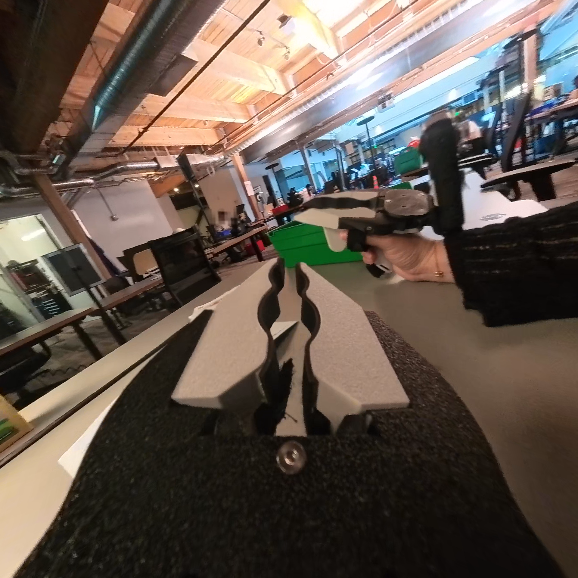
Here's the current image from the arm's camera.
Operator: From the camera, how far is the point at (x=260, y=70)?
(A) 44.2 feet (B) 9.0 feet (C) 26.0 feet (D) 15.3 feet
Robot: D
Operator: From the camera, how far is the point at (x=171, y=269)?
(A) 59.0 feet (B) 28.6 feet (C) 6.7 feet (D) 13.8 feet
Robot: C
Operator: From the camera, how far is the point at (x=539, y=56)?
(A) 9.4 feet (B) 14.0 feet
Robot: B
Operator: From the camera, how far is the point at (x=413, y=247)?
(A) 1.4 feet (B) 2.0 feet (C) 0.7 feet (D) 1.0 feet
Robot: D
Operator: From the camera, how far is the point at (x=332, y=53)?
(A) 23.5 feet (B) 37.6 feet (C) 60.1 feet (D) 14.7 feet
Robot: D
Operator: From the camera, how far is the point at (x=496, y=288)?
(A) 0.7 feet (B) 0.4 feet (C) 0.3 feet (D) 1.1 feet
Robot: A
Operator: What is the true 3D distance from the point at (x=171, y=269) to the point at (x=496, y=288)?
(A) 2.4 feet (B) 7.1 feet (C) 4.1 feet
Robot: B
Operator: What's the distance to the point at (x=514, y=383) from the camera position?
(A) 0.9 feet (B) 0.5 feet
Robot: B
